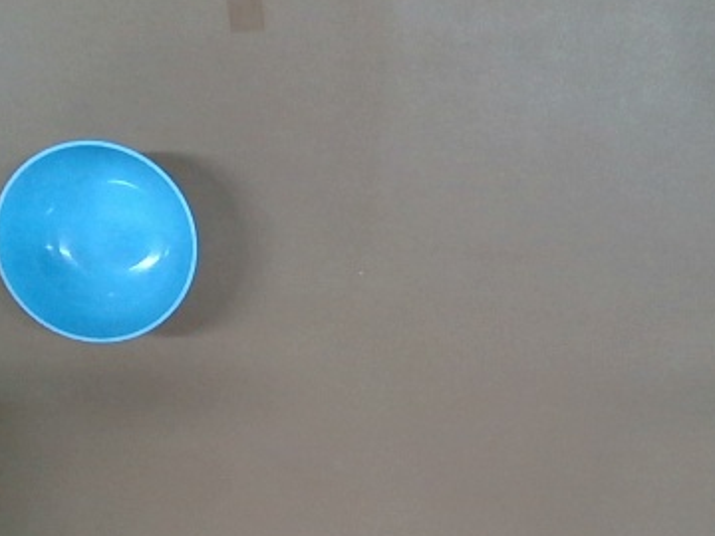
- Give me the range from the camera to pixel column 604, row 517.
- The depth is 615 mm.
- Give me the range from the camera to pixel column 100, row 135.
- The depth is 547 mm.
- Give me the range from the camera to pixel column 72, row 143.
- The depth is 490 mm.
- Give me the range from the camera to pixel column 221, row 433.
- The depth is 588 mm.
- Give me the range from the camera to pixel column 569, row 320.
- The depth is 586 mm.
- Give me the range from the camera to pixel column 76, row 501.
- The depth is 592 mm.
